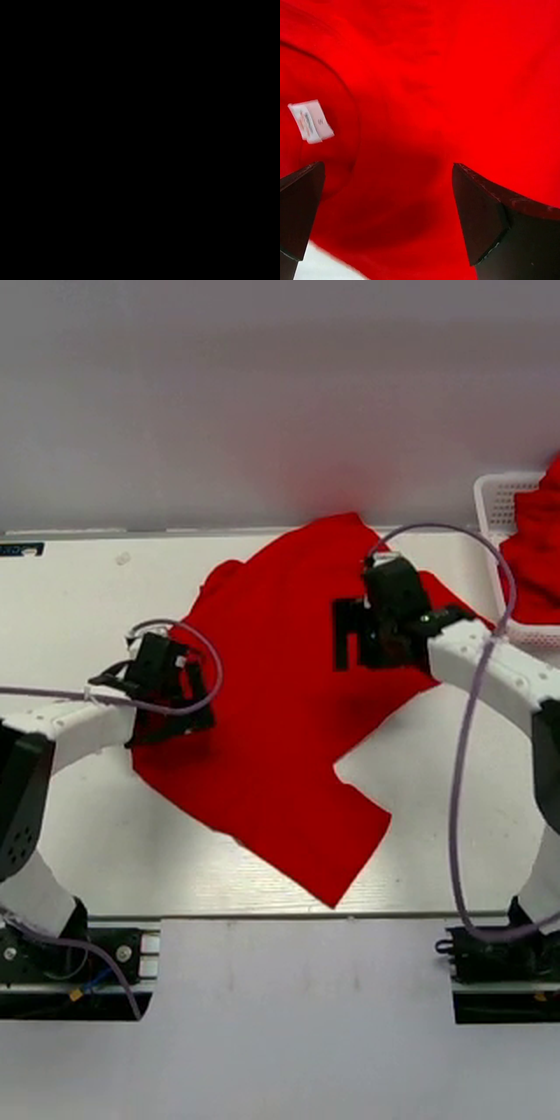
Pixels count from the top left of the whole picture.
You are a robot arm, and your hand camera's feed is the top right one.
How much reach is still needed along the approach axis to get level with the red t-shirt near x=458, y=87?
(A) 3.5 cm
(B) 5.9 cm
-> (B) 5.9 cm
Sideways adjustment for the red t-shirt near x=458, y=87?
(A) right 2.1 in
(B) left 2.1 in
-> (A) right 2.1 in
